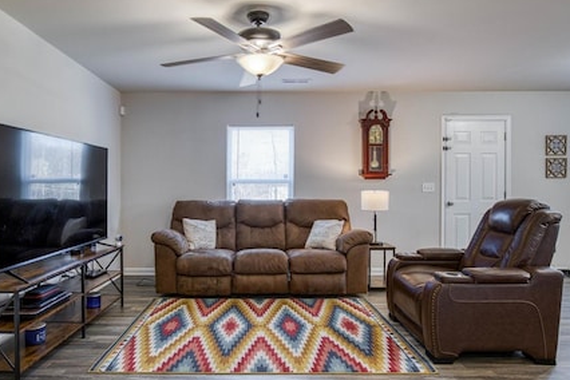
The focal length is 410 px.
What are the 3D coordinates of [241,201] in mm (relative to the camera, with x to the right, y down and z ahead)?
(-558, 145, 5026)

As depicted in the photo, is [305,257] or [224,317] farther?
[305,257]

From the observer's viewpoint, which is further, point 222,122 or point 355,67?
point 222,122

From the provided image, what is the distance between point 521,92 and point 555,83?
45cm

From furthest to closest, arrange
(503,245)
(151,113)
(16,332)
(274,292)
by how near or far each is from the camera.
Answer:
(151,113) → (274,292) → (503,245) → (16,332)

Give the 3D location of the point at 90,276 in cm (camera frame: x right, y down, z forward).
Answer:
(-170, 75, 334)

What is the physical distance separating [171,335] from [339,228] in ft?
7.83

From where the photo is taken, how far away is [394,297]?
357cm

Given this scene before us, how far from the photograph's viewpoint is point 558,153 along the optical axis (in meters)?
5.79

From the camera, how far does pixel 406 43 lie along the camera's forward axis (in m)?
3.67

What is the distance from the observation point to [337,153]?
216 inches

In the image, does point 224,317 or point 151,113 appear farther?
point 151,113

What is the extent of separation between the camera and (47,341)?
256 centimetres

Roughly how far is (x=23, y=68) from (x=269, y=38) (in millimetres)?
1911

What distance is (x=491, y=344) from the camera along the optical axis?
113 inches

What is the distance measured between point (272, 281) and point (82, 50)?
288 centimetres

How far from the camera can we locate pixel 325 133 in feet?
18.0

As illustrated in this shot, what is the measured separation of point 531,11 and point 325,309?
9.32 ft

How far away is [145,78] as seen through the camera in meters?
4.52

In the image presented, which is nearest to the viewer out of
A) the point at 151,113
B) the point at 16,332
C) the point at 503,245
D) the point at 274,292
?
the point at 16,332

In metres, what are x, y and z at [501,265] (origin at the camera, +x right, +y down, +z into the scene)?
(1.58, 0.56, 3.19)

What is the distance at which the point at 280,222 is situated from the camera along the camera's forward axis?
495cm

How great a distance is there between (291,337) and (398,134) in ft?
11.1
